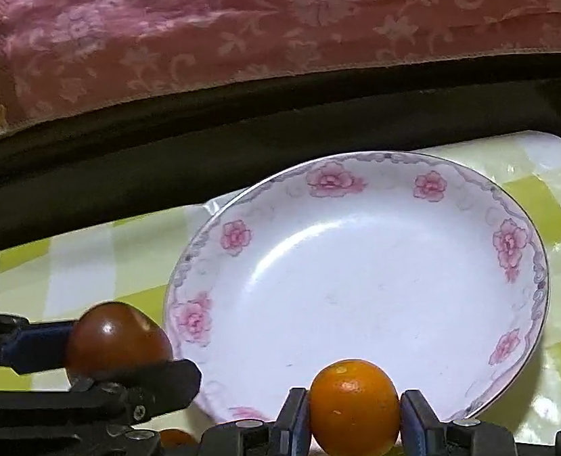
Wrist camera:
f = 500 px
How much larger is the depth of the floral plate located at (518,237) than that of the orange fruit located at (354,409)?
Answer:
9.1cm.
From where this photo was taken, how far away is the bed located at (356,7)?
Answer:
28.3cm.
how far away is point (423,99) from the camera in this shot
Answer:
30.3cm.
Does point (476,134) sit beyond the 20cm mark from the camera? True or false?
Answer:
True.
